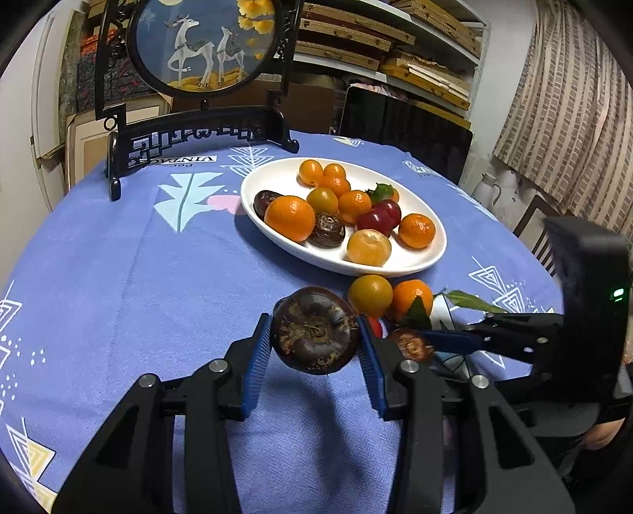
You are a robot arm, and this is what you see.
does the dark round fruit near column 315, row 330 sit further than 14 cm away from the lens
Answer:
No.
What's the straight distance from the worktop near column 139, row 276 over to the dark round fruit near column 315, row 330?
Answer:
18 cm.
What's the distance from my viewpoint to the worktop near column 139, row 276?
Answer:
18 cm.
